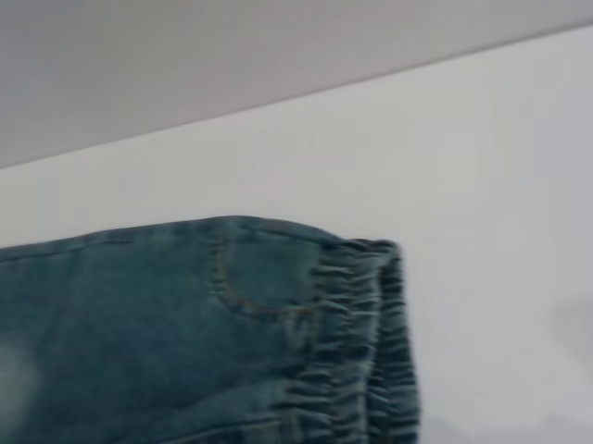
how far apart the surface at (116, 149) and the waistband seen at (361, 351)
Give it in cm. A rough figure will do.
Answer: about 32 centimeters
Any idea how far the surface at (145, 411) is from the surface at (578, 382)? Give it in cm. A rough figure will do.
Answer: about 26 centimeters
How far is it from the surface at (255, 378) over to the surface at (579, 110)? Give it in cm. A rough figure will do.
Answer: about 29 centimeters
